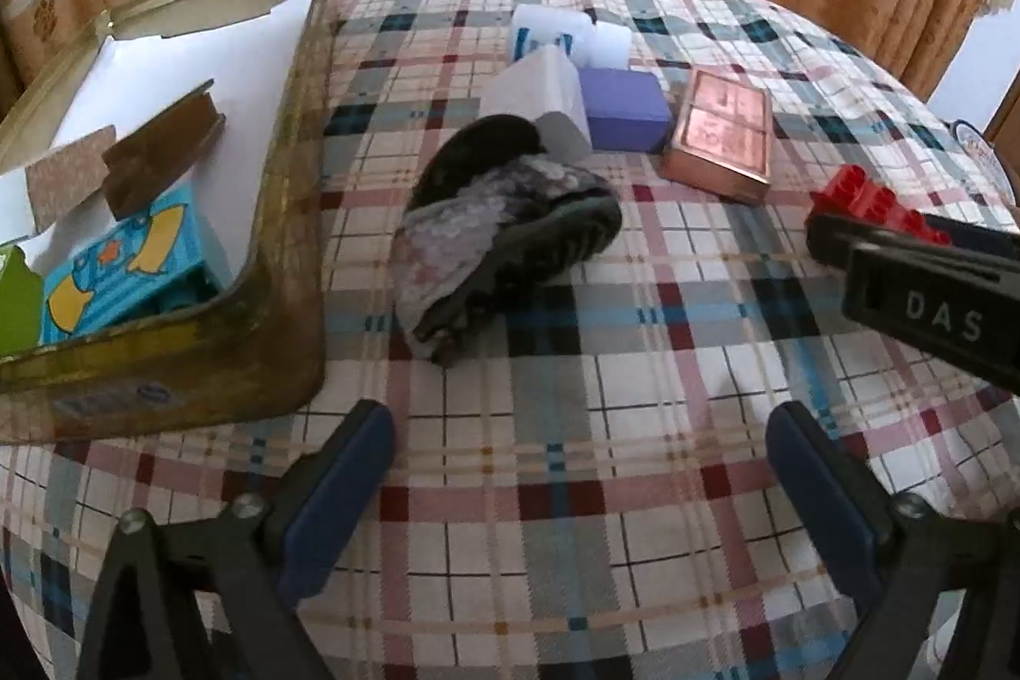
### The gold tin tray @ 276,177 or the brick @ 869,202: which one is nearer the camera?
the gold tin tray

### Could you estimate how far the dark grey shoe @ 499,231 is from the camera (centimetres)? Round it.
12 centimetres

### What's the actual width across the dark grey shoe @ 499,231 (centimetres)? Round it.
4 centimetres

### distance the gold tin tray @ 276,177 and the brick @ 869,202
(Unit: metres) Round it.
0.20 metres

